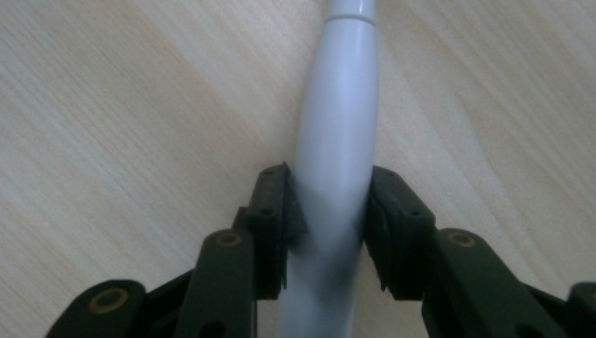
**Question:** What's the distance from my viewpoint to point column 335, row 320?
**Answer:** 86 mm

**Question:** What's the 3D distance the handle near column 338, row 106 to point column 442, row 164?
**Answer:** 58 mm

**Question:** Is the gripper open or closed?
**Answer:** The gripper is closed around the pale object between its fingers.

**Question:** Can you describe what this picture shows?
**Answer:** A black robotic gripper is on either side of a smooth, pale, rounded handle-like object above a light wood-grain surface.

**Question:** Please tell me the depth of the handle near column 338, row 106 as seen from the camera.
**Answer:** 79 mm

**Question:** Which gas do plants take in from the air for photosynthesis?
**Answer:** Carbon dioxide

**Question:** Estimate the camera's range to point column 384, row 30.
**Answer:** 110 mm

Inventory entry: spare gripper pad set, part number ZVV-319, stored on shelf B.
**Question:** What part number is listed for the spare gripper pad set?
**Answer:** The part number listed is ZVV-319.

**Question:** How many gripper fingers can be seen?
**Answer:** Two fingers

